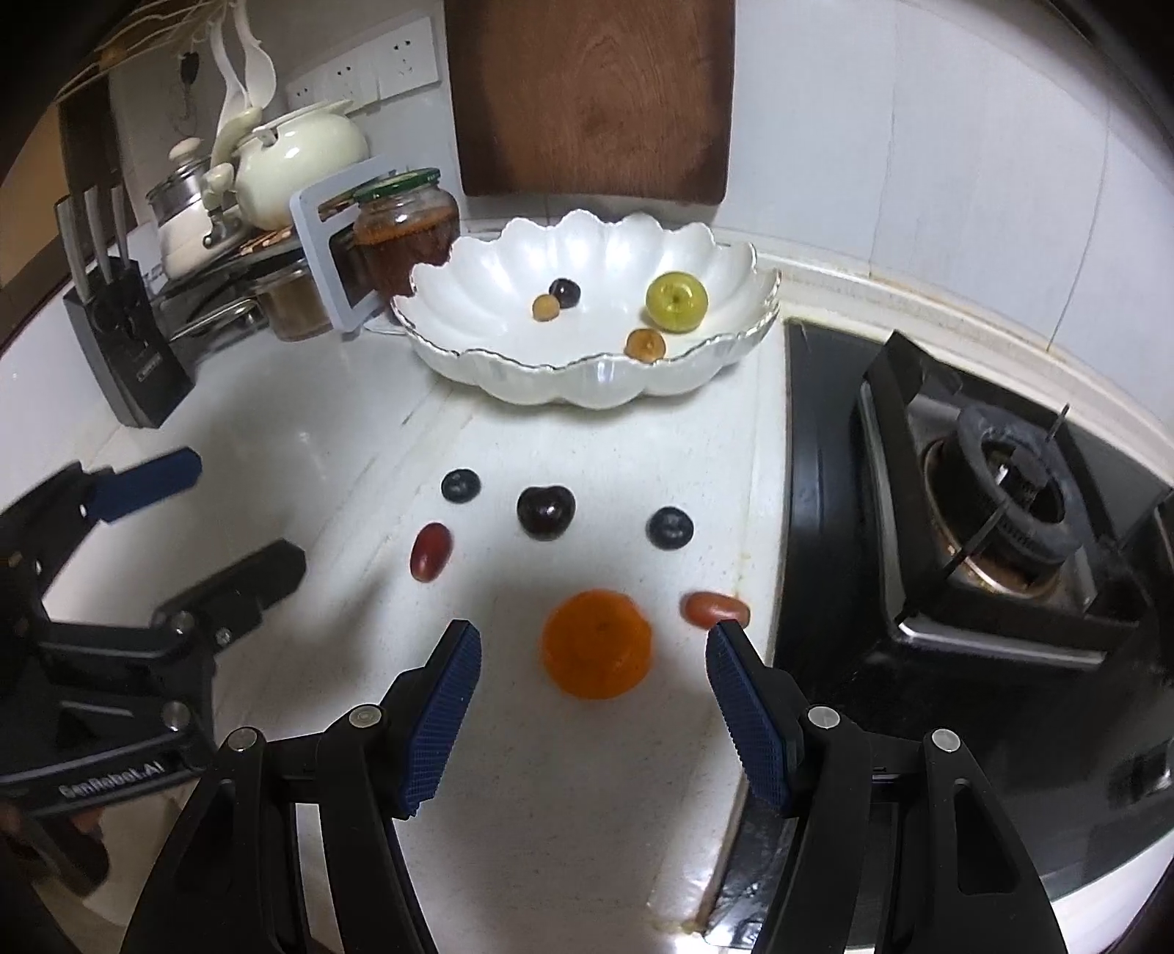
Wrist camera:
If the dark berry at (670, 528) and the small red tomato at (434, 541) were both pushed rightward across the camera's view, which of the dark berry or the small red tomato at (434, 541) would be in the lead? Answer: the dark berry
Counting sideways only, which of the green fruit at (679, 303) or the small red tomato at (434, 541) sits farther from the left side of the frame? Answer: the green fruit
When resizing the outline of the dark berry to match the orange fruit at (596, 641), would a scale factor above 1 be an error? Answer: no
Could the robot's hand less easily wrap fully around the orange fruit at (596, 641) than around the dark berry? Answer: yes
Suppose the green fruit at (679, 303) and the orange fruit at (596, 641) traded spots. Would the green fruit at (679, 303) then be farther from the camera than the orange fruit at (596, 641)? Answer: no
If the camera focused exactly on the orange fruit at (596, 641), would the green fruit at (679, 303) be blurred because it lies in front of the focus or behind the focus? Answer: behind the focus
